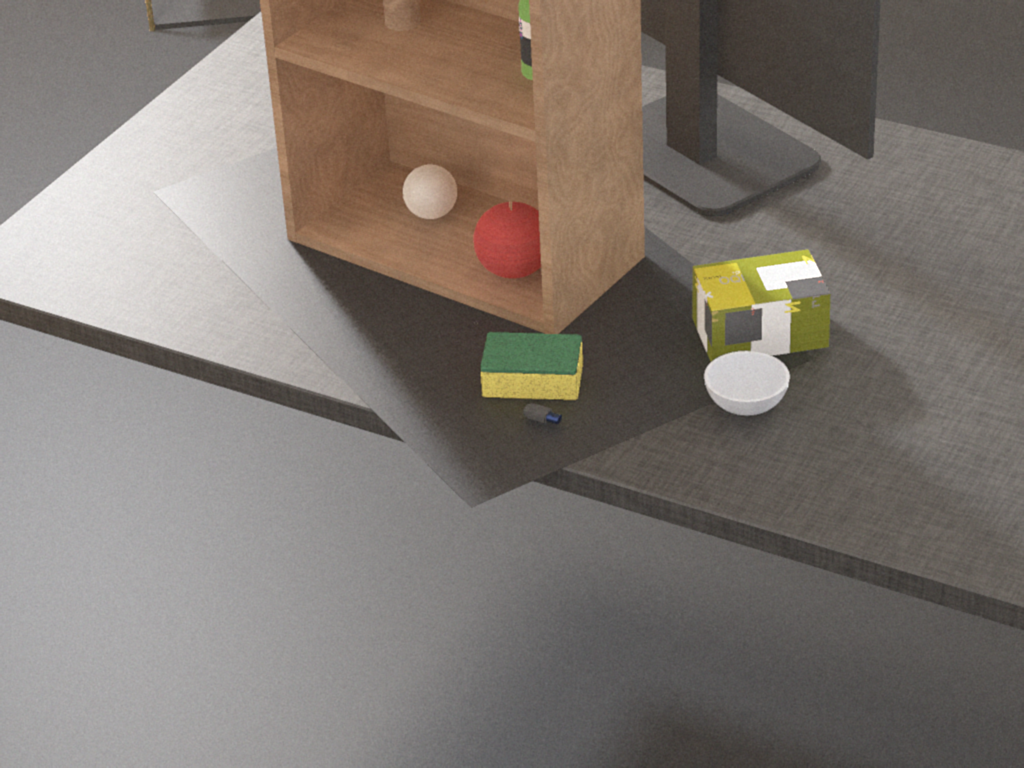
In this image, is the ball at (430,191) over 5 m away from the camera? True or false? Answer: False
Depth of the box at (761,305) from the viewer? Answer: Approx. 2.49 m
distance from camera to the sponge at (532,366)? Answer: Approx. 2.48 m
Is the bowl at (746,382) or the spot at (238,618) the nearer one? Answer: The bowl at (746,382)
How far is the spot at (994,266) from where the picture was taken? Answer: Approx. 2.64 m
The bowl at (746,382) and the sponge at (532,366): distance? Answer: Approx. 0.21 m
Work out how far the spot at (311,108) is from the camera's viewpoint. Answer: Approx. 2.68 m
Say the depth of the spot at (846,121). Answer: Approx. 2.61 m
